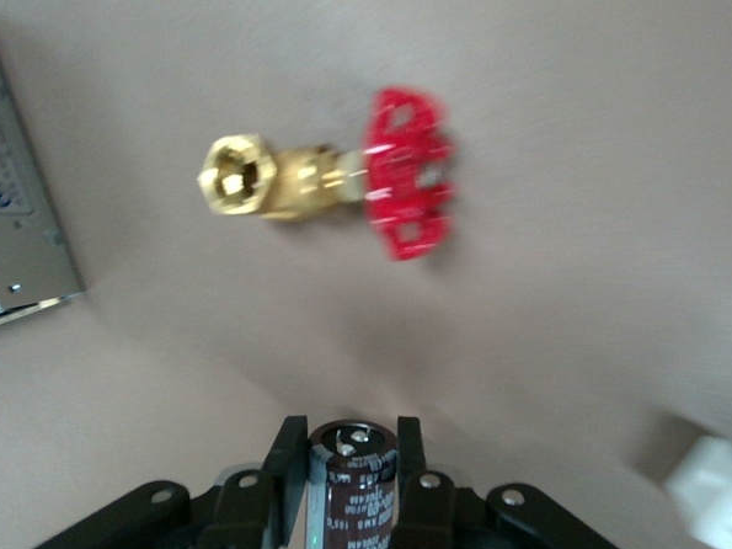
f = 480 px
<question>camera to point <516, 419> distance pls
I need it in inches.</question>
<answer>6.9 inches.</answer>
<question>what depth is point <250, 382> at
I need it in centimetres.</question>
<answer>19.8 centimetres.</answer>
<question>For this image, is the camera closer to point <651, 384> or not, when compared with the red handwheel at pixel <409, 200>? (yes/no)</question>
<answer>No.</answer>
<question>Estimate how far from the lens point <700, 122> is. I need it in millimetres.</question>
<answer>148 millimetres.</answer>
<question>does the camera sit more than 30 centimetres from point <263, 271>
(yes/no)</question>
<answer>No.</answer>
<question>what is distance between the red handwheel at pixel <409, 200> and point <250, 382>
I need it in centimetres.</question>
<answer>11.1 centimetres.</answer>
